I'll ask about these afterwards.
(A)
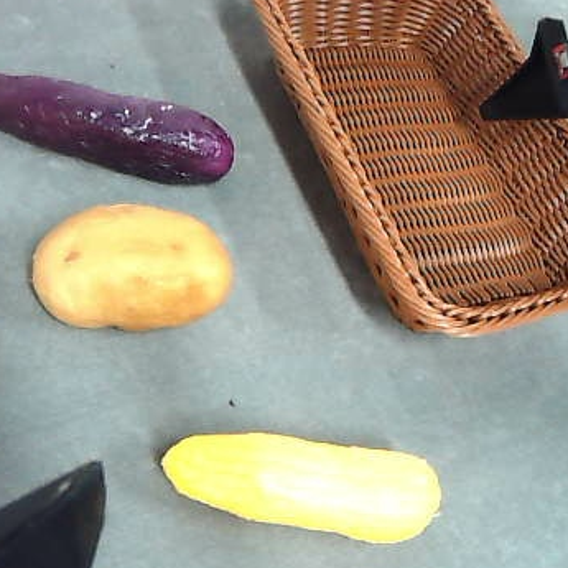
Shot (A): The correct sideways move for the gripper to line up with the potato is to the left.
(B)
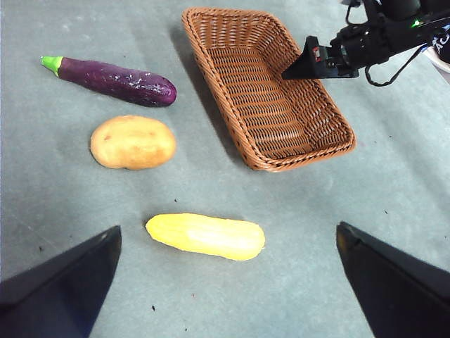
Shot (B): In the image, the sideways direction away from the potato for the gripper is right.
